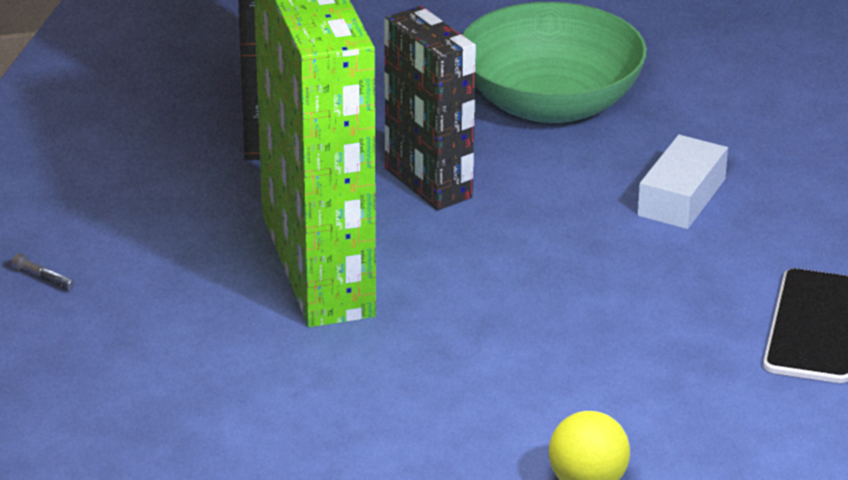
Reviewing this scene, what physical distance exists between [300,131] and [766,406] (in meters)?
0.47

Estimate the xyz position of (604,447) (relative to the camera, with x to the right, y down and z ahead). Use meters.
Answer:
(0.146, 0.168, 2.086)

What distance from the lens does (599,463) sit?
208.5cm

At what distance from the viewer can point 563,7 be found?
268.6 centimetres

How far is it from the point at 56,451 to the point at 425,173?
1.621 feet

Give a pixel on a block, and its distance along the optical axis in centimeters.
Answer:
[682, 181], 245.2 centimeters

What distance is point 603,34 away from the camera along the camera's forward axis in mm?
2675

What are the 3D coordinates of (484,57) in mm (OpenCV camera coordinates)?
(62, -188, 2659)

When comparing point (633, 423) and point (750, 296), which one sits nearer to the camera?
point (633, 423)

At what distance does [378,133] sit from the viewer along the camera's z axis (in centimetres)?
259.0

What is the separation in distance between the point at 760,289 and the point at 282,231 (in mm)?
442

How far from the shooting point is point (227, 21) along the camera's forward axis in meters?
2.78

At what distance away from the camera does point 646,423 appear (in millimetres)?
2203

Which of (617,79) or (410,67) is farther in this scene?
(617,79)

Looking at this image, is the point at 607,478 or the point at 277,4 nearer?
the point at 607,478

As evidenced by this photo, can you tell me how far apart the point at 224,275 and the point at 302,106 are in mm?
257

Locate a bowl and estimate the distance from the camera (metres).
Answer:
[554,59], 2.688 metres

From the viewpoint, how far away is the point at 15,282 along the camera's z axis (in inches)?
93.37

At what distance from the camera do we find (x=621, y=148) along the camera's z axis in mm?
2569
